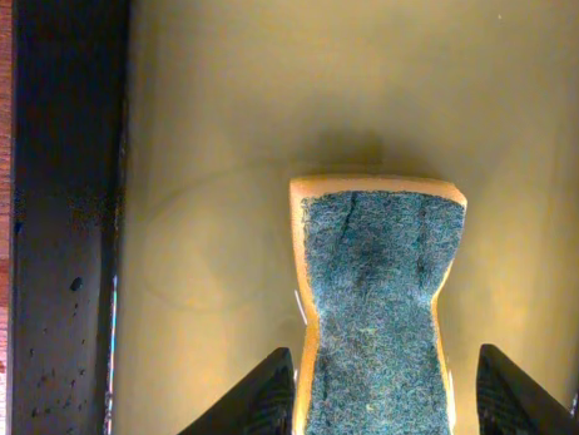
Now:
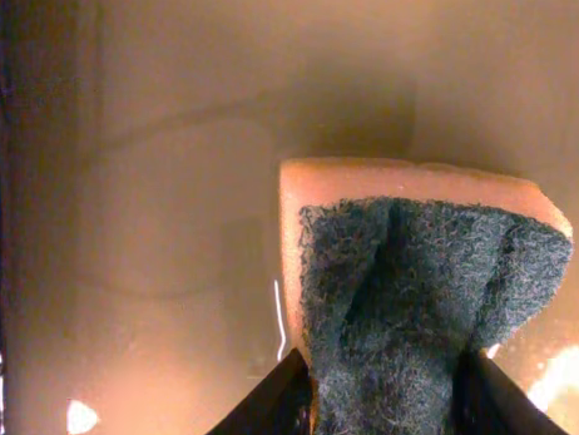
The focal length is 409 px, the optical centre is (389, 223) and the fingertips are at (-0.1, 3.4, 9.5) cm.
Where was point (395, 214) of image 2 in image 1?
[354, 198]
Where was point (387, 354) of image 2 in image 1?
[357, 286]
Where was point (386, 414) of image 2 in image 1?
[359, 327]
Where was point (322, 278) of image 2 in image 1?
[316, 238]
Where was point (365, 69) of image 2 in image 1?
[342, 121]
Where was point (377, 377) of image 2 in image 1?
[353, 304]
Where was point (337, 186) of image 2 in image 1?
[323, 187]
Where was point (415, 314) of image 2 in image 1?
[371, 257]
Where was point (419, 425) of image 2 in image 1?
[378, 332]
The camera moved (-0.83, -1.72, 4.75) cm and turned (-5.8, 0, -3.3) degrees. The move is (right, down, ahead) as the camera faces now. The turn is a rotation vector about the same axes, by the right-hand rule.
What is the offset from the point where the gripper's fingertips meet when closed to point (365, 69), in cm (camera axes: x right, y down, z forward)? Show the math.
Match in image 1: (342, 121)
Lens distortion: small
Without the rotation = (342, 121) rotated by (5.8, 0, 3.3) degrees = (348, 73)
Parallax in x = 348 − 365 = -17 px
Pixels from centre = 348 − 389 = -41 px
Depth = (focal length × move right − pixels from centre × move ahead) / parallax = (409 × (-0.83) − (-41) × 4.75) / (-17) = (-339.47 − (-194.75)) / (-17) = -144.72 / (-17) = 8.5 cm
Right of the camera = (x − centre x) × depth / focal length = (365 − 389) × 8.5 / 409 = -0.5 cm
Down from the camera = (y − centre y) × depth / focal length = (69 − 223) × 8.5 / 409 = -3.2 cm
From the fingertips = (right, down, depth) − fingertips = (-0.5, -3.2, 8.5) − (-0.1, 3.4, 9.5) = (-0.4, -6.6, -1.0) cm
Would the fingertips close on that exact spot? no
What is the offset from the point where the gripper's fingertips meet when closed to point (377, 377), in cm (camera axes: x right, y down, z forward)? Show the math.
Match in image 1: (353, 304)
Lens distortion: small
Without the rotation = (353, 304) rotated by (5.8, 0, 3.3) degrees = (350, 260)
Parallax in y = 260 − 377 = -117 px
Pixels from centre = 260 − 223 = 37 px
Depth = (focal length × move down − pixels from centre × move ahead) / parallax = (409 × (-1.72) − 37 × 4.75) / (-117) = (-703.48 − 175.75) / (-117) = -879.23 / (-117) = 7.5 cm
Right of the camera = (x − centre x) × depth / focal length = (377 − 389) × 7.5 / 409 = -0.2 cm
Down from the camera = (y − centre y) × depth / focal length = (377 − 223) × 7.5 / 409 = 2.8 cm
From the fingertips = (right, down, depth) − fingertips = (-0.2, 2.8, 7.5) − (-0.1, 3.4, 9.5) = (-0.1, -0.6, -2.0) cm
Would the fingertips close on that exact spot? maybe
